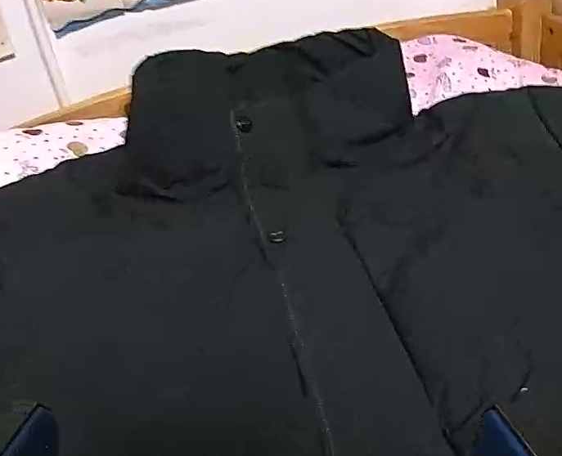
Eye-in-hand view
Q: camera to the point at <42, 195> distance pls
A: 13.8 inches B: 62.3 inches C: 29.3 inches D: 6.5 inches
A: A
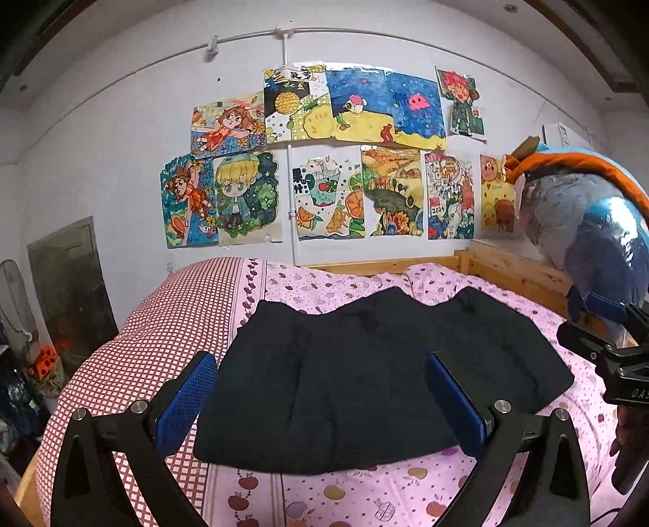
Q: camera to the point at <443, 118> distance pls
A: 100.5 inches B: 32.2 inches C: 177.5 inches D: 56.9 inches
A: B
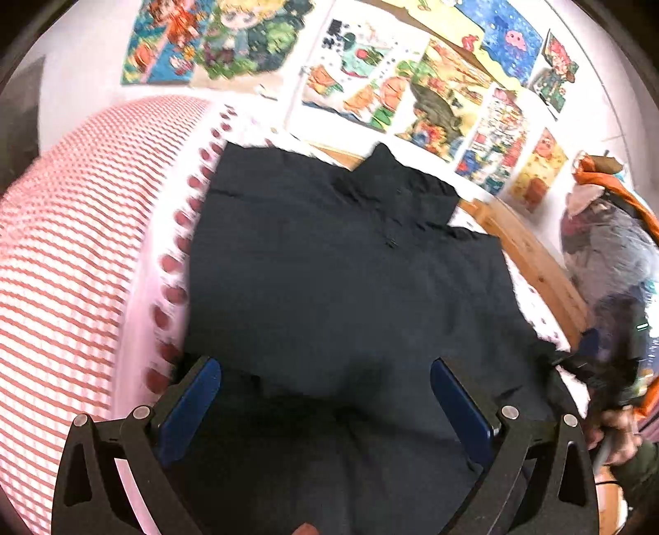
Q: camera to the point at <307, 395> distance pls
A: 3.1 inches B: 6.7 inches C: 4.5 inches D: 9.9 inches
A: B
